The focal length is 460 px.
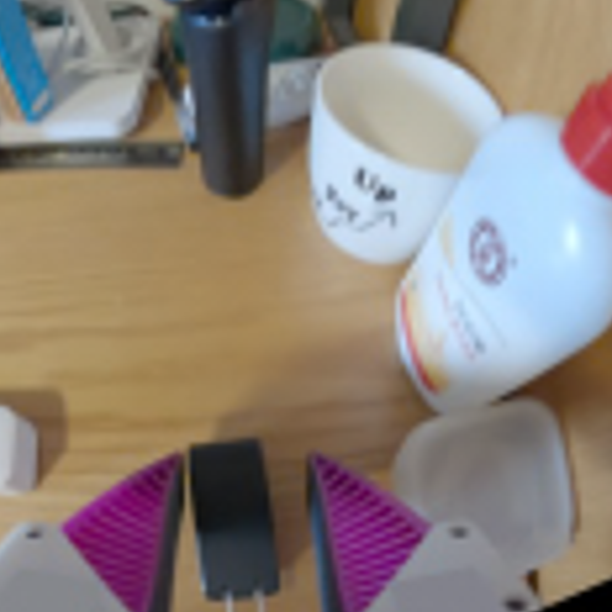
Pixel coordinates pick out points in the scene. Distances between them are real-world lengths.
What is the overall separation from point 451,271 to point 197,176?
179mm

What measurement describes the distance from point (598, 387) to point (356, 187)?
14.4 cm

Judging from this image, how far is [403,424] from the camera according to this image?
22.8 cm

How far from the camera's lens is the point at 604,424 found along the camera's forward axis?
0.164 m

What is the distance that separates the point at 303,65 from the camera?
0.308m

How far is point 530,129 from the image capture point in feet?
0.400

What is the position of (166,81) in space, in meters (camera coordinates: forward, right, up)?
(0.312, -0.103, 0.172)

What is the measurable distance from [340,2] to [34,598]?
18.63 inches

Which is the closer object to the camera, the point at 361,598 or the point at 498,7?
the point at 361,598

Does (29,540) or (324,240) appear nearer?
(29,540)

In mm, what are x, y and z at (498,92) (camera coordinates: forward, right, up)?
(210, 106, 109)

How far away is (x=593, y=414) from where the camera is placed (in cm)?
17.1

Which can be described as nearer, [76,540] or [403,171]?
[76,540]

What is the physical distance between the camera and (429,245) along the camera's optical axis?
0.196m

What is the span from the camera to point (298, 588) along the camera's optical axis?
7.42 inches

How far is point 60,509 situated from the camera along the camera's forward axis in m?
0.189

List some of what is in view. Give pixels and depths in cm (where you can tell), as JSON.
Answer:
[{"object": "white cup", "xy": [387, 155]}, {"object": "wooden table", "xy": [123, 298], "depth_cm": 24.0}, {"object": "clear lid", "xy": [493, 472]}, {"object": "red pump", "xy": [535, 245], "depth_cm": 12.4}, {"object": "black shaver", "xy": [229, 50], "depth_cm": 17.7}, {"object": "small black charger", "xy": [229, 509], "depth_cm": 16.4}]

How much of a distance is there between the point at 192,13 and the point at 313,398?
18.8cm
